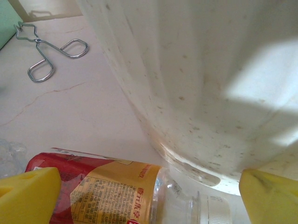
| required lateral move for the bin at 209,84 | right |
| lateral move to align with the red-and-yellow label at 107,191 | 1 in left |
